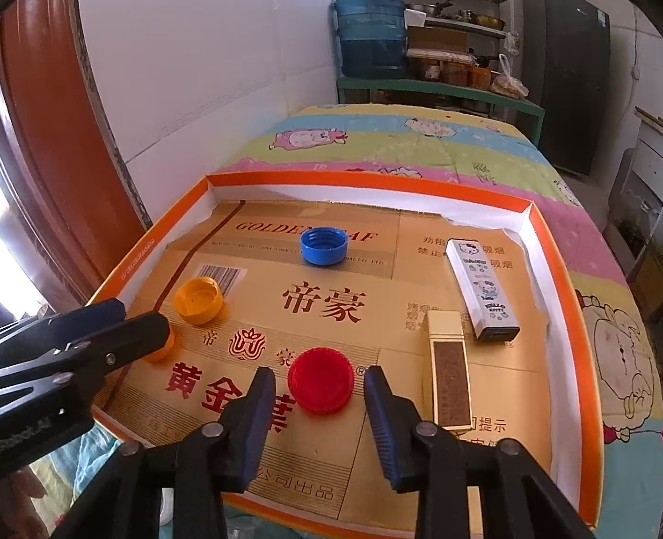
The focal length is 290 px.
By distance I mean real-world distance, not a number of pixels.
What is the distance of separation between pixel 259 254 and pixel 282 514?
0.539 feet

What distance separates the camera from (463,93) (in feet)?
2.736

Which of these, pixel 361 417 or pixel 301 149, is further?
pixel 301 149

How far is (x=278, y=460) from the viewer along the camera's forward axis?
10.7cm

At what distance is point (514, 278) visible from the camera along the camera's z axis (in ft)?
0.564

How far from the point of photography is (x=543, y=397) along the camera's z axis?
11.2 centimetres

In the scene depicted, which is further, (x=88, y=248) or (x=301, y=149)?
(x=301, y=149)

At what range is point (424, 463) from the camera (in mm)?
62

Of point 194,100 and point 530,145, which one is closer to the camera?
point 194,100

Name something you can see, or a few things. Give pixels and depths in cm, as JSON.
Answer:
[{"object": "red cap", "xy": [321, 386], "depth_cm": 12.0}, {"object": "shallow orange-rimmed tray", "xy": [569, 319], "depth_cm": 12.1}, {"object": "gold box", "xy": [450, 369], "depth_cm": 11.3}, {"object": "white case", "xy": [482, 288], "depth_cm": 15.1}, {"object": "blue cap", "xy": [324, 246], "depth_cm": 19.0}, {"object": "cartoon-patterned cloth", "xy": [418, 142], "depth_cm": 36.9}]

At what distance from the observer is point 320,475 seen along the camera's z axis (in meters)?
0.101

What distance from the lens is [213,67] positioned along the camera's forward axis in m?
0.321

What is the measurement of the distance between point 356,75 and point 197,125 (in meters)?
0.886

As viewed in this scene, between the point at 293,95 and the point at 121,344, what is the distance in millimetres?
676

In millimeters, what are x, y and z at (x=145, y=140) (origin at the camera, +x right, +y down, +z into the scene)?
(-203, -150, 247)

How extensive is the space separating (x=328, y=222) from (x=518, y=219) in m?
0.159

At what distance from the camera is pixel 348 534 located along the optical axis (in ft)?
0.204

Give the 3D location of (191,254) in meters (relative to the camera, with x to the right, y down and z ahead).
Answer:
(-0.108, -0.013, 0.203)
